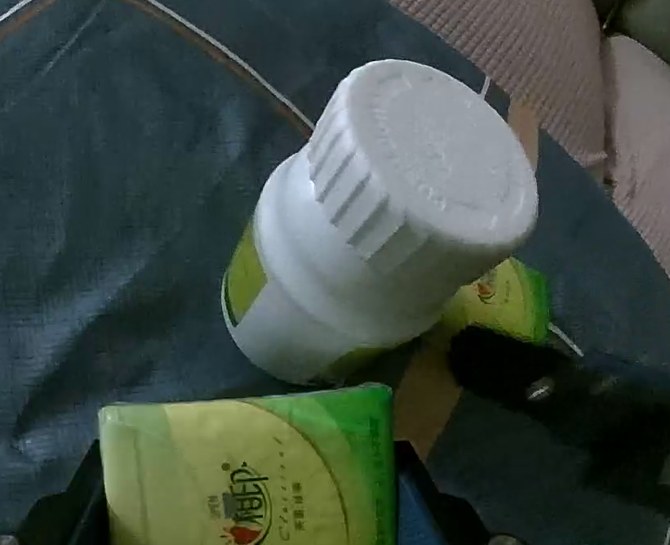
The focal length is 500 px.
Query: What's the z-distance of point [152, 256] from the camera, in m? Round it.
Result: Point [152, 256] sits about 0.16 m away.
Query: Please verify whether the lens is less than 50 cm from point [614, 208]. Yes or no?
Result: Yes
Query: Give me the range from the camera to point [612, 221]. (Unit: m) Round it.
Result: Maybe 0.30 m.
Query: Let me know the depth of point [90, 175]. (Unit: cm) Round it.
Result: Depth: 16 cm.
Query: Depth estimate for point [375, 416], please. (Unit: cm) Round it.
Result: 10 cm, roughly.
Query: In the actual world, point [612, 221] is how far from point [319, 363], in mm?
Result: About 256 mm apart.
